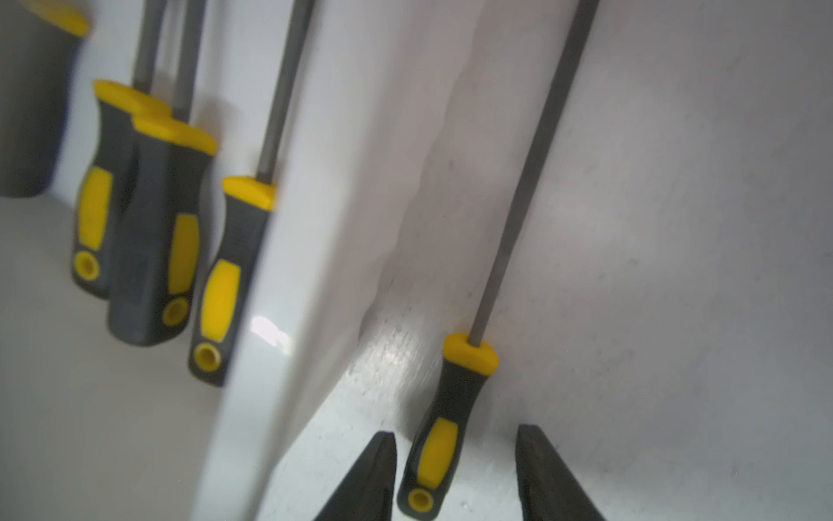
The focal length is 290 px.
<question>Find the depth of the handle at <250, 196>.
a. 33 centimetres
b. 15 centimetres
c. 7 centimetres
d. 69 centimetres</question>
<answer>c.</answer>
<question>Before grasping the handle at <250, 196>, what lateral and vertical alignment move is needed?
a. right: 5 centimetres, then up: 7 centimetres
b. right: 5 centimetres, then down: 7 centimetres
c. left: 5 centimetres, then down: 7 centimetres
d. left: 5 centimetres, then up: 7 centimetres</question>
<answer>d.</answer>
